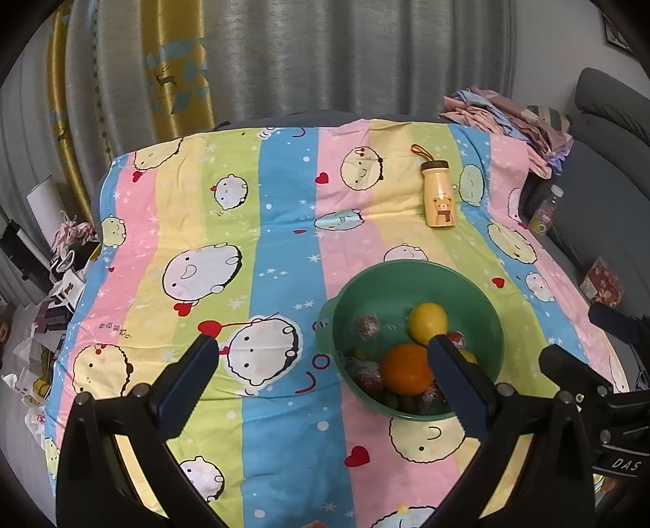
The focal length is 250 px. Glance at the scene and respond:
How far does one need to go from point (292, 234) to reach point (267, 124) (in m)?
0.275

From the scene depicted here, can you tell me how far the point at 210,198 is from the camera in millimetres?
477

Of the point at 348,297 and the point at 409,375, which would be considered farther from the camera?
the point at 348,297

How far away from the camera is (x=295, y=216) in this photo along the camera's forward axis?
20.61 inches

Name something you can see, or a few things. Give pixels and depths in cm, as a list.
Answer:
- green bowl [410, 272]: 32.0 cm
- orange [406, 374]: 23.4 cm
- striped cloth [284, 228]: 52.0 cm

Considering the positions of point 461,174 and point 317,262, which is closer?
point 317,262

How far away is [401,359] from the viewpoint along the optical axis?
246 millimetres

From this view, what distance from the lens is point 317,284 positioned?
0.396 m

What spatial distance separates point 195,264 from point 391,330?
372 mm

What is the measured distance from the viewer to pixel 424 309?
297 mm

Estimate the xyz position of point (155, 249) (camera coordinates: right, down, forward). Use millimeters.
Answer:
(-387, -37, 469)

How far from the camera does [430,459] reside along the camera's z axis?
7.72 inches

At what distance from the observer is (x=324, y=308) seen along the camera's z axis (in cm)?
27.5

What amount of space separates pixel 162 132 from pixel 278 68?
0.485m

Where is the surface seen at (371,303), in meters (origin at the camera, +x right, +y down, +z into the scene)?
(0.062, 0.051, 0.331)

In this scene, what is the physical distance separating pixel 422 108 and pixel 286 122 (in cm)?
71.0

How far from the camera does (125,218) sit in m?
0.442
